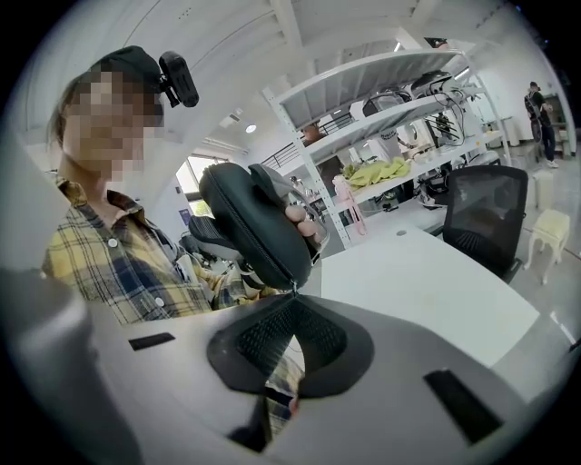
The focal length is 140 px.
Prompt: From this vantage point, how far off is the point at (192, 223) (centimeters)? A rough figure will do.
Response: about 11 centimetres

Prompt: Checking: how far is the point at (371, 307) from my camera right now (centimeters)? A rough figure will do.
Response: about 25 centimetres

Prompt: Measure the straight-line distance from the point at (371, 307) to the point at (192, 223). I need it in centimeters. A rough figure will do.
Response: about 35 centimetres

